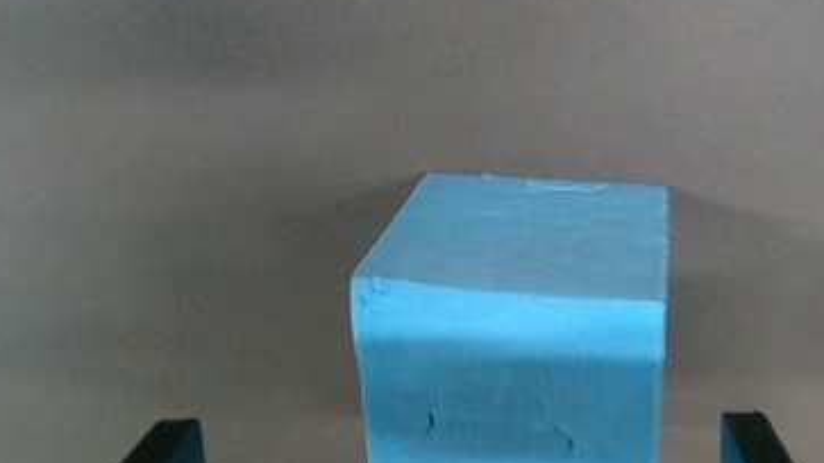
### The blue block at x=509, y=296: how do the jaws need to move on all three axes to get there?
A) right 0.3 inches, up 1.2 inches, back 0.3 inches B) right 0.3 inches, down 1.2 inches, back 0.3 inches
A) right 0.3 inches, up 1.2 inches, back 0.3 inches

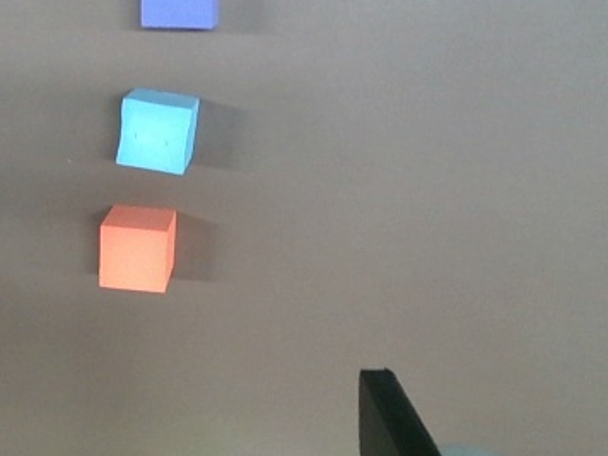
### The blue block at x=157, y=118: how do the jaws need to move on all three axes to get there?
A) right 1.2 inches, up 1.3 inches, forward 16.2 inches B) right 1.2 inches, down 1.3 inches, forward 16.2 inches C) left 1.2 inches, down 1.3 inches, forward 16.2 inches D) left 1.2 inches, up 1.3 inches, forward 16.2 inches
D) left 1.2 inches, up 1.3 inches, forward 16.2 inches

